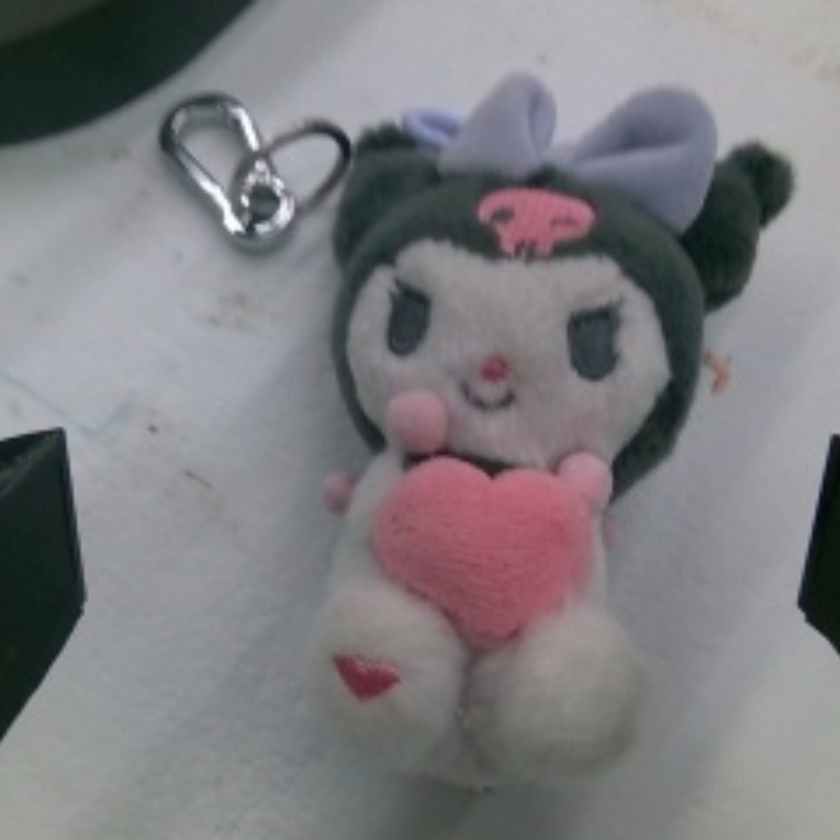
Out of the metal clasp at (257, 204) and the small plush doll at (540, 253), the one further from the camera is the metal clasp.
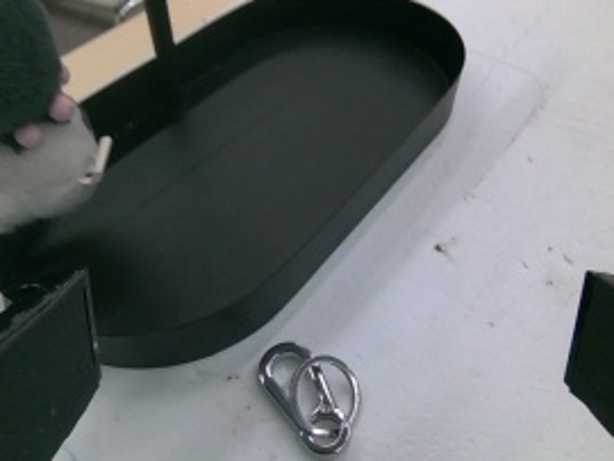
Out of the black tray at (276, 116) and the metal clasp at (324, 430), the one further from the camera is the black tray.
